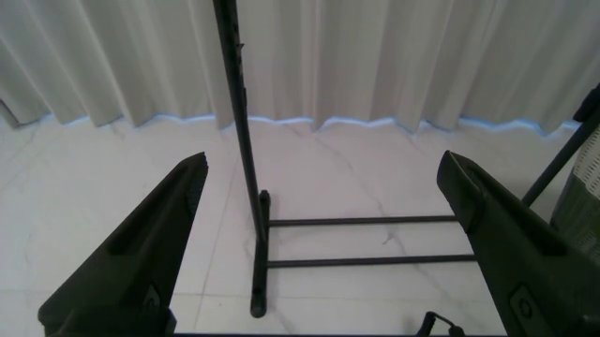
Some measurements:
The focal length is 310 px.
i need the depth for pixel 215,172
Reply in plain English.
From where the picture was taken, pixel 215,172 is about 3.7 ft away.
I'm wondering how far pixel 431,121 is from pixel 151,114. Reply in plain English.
As the crow flies, pixel 151,114 to pixel 431,121 is 4.1 ft.
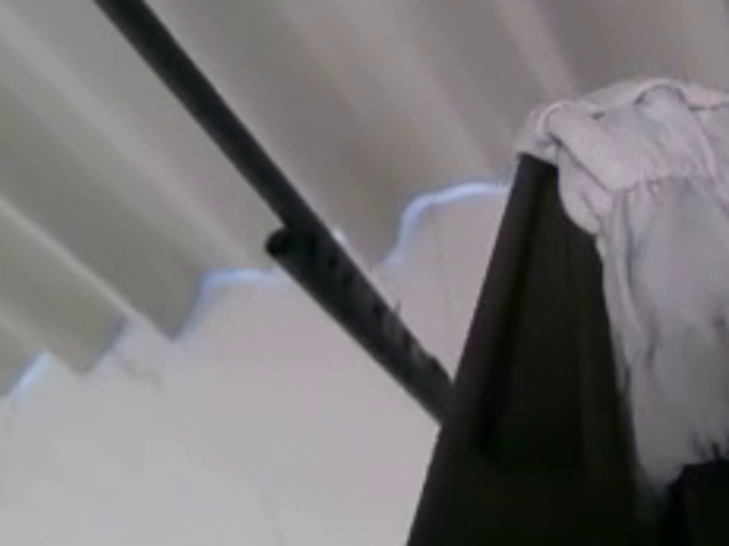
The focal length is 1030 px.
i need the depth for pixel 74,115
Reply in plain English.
From where the picture was taken, pixel 74,115 is about 4.9 ft away.
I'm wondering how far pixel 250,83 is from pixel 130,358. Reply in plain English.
As the crow flies, pixel 130,358 to pixel 250,83 is 2.0 ft.
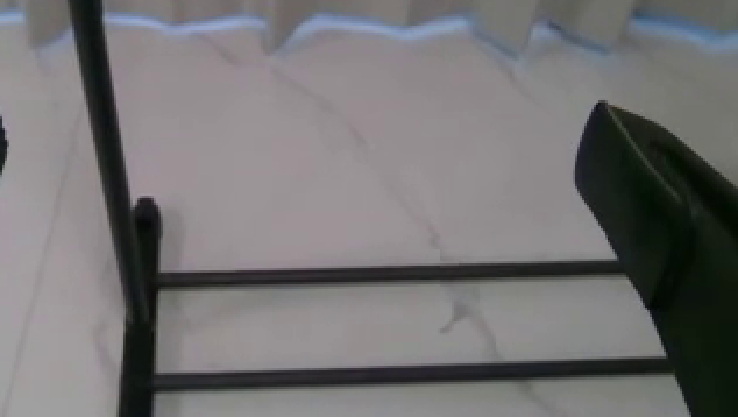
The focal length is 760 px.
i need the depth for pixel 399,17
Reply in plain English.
From where the picture was taken, pixel 399,17 is about 4.4 ft away.
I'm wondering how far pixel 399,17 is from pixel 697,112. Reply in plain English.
As the crow flies, pixel 697,112 to pixel 399,17 is 1.7 ft.
